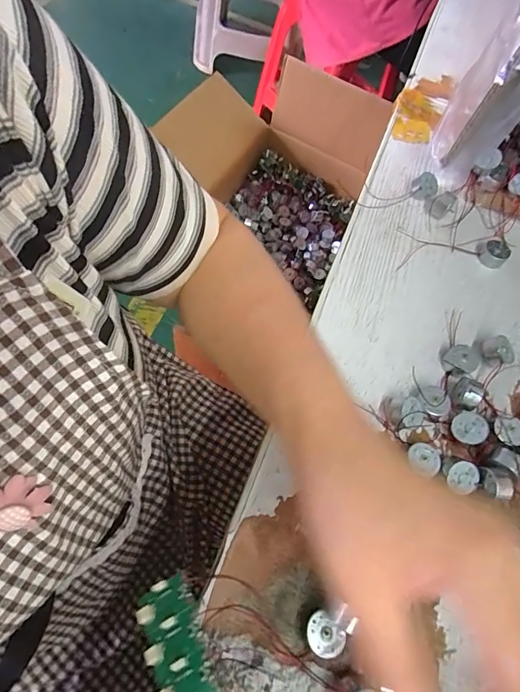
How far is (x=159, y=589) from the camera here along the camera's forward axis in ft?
0.749

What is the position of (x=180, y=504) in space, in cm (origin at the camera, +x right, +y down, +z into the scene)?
(-7.9, 15.7, 39.6)

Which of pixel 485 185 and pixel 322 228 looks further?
pixel 322 228

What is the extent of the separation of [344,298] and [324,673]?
0.856 feet

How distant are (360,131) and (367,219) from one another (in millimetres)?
413

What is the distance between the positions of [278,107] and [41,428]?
756 millimetres

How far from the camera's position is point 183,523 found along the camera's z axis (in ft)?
1.304

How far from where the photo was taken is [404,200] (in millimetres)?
403

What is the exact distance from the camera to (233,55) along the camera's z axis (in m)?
1.533

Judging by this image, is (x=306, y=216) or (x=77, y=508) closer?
(x=77, y=508)

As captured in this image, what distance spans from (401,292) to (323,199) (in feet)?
1.737

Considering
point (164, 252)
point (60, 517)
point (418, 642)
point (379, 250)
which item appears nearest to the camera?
point (418, 642)

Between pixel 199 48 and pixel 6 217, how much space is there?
180.9 centimetres

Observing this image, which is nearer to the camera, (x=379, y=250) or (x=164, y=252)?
(x=164, y=252)

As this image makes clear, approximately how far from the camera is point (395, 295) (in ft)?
1.145

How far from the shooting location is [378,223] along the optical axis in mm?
390

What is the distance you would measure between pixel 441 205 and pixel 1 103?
14.33 inches

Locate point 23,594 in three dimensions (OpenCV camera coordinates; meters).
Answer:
(-0.126, 0.132, 0.213)

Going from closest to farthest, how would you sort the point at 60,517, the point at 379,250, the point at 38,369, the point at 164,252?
the point at 38,369
the point at 60,517
the point at 164,252
the point at 379,250

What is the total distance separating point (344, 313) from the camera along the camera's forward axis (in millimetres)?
343

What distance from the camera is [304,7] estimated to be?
1.130 m

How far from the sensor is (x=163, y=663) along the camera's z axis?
0.210m

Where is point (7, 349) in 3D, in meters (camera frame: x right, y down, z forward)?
(-0.108, 0.001, 0.172)
